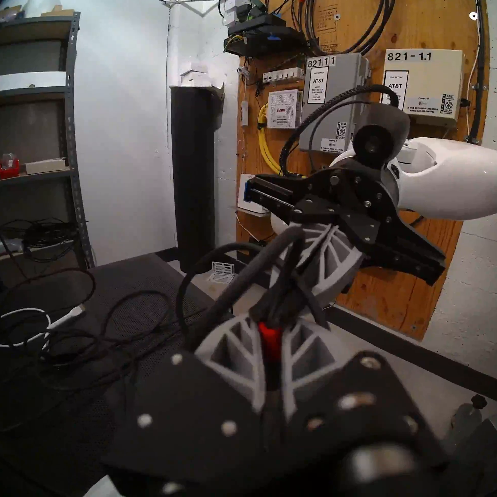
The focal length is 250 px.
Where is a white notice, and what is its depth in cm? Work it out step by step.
Position in the image: (283, 109)
Opposite edges: (281, 128), (283, 90)
Apparent size = √((283 - 281)² + (128 - 90)²) = 38 px
True size ≈ 17.1 cm
Depth = focal length · true size / apparent size = 250 · 17.1 / 38 = 112.5 cm
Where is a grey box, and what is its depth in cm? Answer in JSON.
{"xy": [348, 76], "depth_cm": 81.6}
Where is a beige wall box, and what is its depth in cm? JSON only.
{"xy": [423, 86], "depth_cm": 68.7}
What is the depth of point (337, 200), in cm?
18.0
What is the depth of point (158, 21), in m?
1.289
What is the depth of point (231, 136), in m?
1.496
